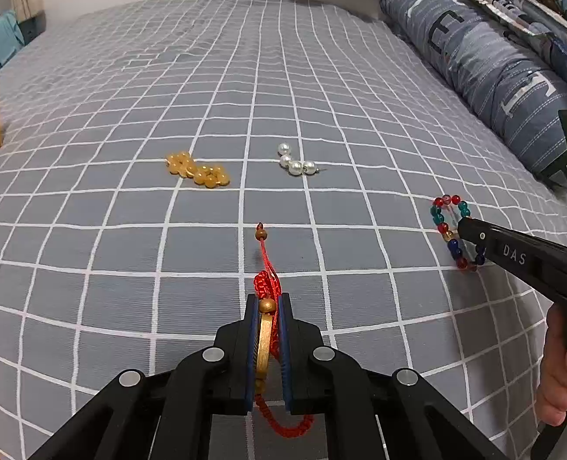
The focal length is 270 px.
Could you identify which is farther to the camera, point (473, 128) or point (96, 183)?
point (473, 128)

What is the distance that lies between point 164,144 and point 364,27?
2.727 ft

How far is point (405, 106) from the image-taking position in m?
0.380

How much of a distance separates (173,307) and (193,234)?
0.167 ft

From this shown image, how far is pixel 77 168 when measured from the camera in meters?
0.190

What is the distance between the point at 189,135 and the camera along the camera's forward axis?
0.236 meters

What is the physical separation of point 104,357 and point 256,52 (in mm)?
535

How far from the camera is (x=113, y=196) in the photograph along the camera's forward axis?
17.6cm

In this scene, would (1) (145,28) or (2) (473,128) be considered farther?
(1) (145,28)

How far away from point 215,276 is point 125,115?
235mm

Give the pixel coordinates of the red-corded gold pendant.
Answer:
[264, 347]

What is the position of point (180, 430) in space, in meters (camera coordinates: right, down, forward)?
(-0.021, 0.042, 0.041)

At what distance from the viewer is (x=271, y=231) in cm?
17.7

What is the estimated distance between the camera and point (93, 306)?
0.409 ft

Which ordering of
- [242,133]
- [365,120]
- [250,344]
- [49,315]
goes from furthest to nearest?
[365,120]
[242,133]
[49,315]
[250,344]

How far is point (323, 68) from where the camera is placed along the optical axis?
1.408 feet

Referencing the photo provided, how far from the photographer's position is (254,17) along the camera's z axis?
0.599 m

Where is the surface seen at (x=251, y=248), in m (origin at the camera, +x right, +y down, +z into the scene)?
(-0.020, 0.011, 0.167)

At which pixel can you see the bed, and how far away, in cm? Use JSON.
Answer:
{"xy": [138, 107], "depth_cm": 26.6}
